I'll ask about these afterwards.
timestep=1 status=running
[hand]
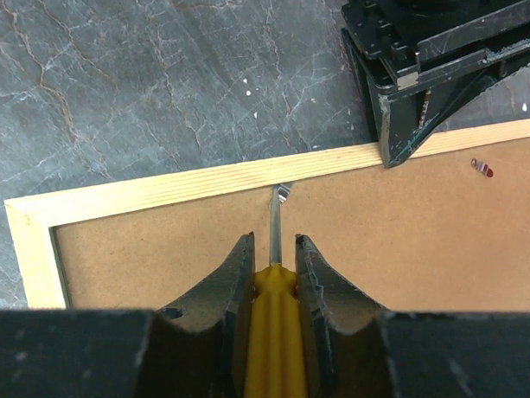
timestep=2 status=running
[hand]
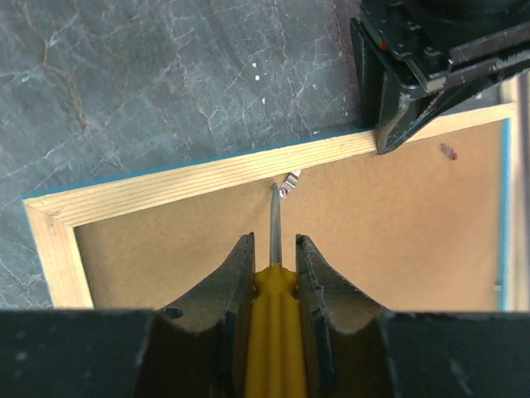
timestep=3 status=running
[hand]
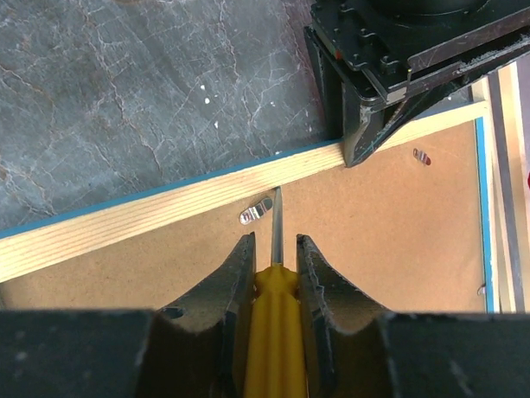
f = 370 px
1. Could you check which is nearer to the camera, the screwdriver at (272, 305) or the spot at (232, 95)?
The screwdriver at (272, 305).
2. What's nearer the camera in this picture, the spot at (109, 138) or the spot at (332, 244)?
The spot at (109, 138).
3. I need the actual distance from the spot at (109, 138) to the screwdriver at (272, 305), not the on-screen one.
Roughly 12.1 cm.
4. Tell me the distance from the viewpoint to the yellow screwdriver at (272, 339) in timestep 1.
Roughly 9.3 cm.
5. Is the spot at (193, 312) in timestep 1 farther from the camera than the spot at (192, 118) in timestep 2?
No.
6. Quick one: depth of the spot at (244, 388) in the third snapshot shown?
Roughly 7.9 cm.
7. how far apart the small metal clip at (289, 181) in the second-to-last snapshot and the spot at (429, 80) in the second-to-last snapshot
Roughly 9.7 cm.
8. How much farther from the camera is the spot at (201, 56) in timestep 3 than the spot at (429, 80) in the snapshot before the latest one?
3.3 cm.
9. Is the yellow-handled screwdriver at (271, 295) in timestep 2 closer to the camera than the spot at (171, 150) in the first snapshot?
Yes.
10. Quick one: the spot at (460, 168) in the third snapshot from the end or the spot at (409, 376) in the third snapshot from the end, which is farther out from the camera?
The spot at (460, 168) in the third snapshot from the end.
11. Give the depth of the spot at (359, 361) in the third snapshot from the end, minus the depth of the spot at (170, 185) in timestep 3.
-14.9 cm.
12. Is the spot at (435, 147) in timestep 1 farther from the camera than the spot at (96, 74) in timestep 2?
Yes.
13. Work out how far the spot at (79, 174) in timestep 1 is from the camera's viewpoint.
Roughly 19.4 cm.
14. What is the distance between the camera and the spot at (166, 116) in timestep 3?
Roughly 19.2 cm.
